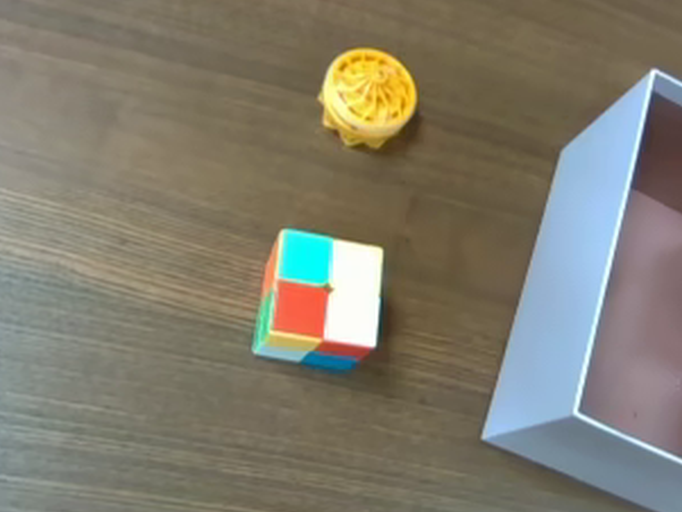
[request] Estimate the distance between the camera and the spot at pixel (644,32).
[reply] The depth is 50.8 centimetres.
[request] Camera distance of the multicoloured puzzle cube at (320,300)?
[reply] Looks like 33.1 centimetres.
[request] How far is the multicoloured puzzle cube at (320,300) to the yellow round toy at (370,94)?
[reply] Just about 13.4 centimetres.
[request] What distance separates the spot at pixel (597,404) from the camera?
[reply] 40.2 centimetres or so.
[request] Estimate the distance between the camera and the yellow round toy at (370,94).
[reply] Estimated at 40.7 centimetres.
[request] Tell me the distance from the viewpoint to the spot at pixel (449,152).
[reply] It's roughly 43.6 centimetres from the lens.
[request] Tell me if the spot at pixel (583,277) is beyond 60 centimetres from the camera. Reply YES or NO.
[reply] NO.
